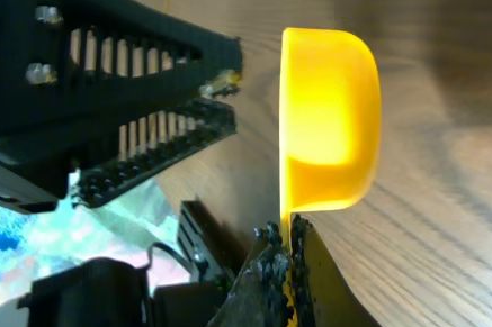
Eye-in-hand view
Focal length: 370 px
Query: Distance of the yellow scoop from the lens? Roughly is fine.
Result: 0.10 m
Query: What's the physical length of the yellow scoop? Roughly is fine.
Result: 0.05 m
Query: Estimate the yellow scoop's real width, not how big it looks in the image. Roughly is fine.
Result: 0.03 m
